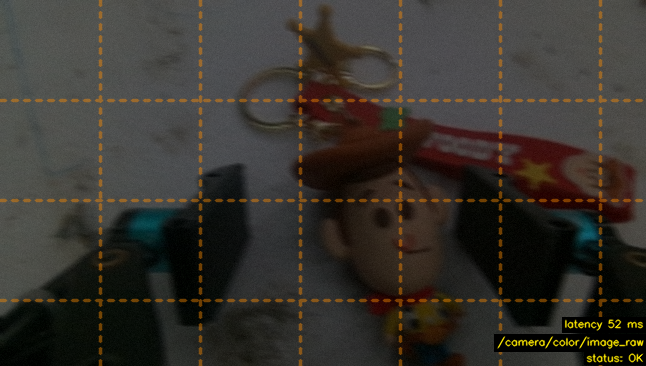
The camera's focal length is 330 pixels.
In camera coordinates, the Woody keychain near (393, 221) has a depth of 82 millimetres.
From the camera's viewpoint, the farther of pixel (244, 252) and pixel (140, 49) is pixel (140, 49).
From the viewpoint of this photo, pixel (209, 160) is 116 millimetres away.
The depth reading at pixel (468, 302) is 96 millimetres.
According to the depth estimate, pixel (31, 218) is 105 millimetres from the camera.
